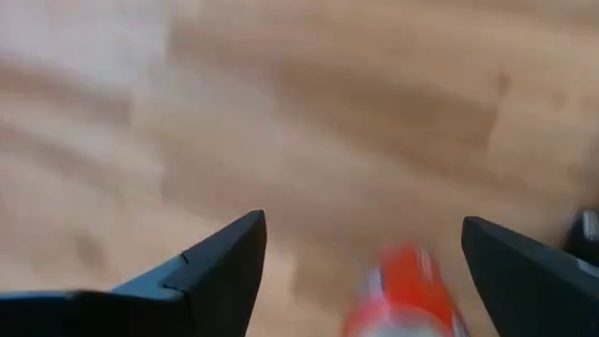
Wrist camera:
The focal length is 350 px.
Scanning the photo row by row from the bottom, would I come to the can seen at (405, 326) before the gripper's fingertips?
Yes.
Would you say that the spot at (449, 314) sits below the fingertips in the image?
Yes.
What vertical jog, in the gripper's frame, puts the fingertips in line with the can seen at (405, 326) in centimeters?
Down by 6.3 cm.
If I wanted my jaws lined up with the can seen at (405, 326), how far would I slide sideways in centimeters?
Right by 1.9 cm.
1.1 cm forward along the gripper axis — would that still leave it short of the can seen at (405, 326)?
Yes.
